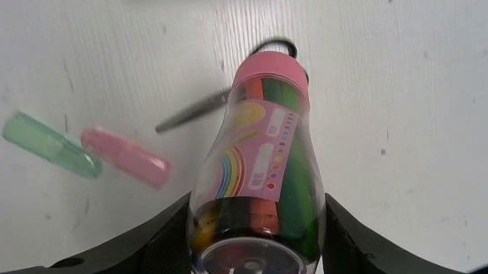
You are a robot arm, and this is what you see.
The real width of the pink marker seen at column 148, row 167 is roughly 2.7 centimeters.
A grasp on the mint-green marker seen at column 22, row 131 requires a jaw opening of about 2.7 centimeters.
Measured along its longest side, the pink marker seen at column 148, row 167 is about 8.9 centimeters.
